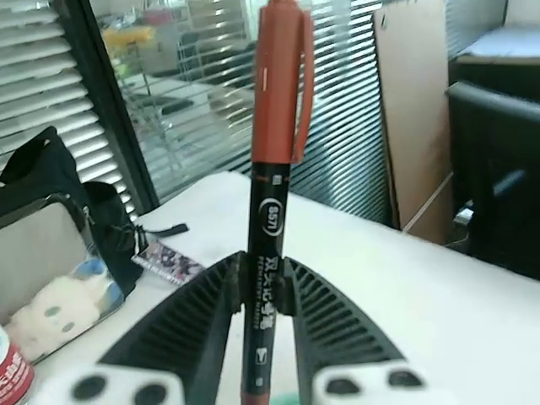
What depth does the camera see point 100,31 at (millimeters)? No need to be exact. 618 millimetres
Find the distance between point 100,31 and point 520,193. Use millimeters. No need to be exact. 717 millimetres
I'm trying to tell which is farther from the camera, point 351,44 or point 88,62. point 351,44
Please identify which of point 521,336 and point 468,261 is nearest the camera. point 521,336
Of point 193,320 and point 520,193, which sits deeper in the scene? point 520,193
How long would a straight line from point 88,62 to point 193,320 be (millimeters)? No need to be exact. 643 millimetres
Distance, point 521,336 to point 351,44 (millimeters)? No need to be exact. 950 millimetres
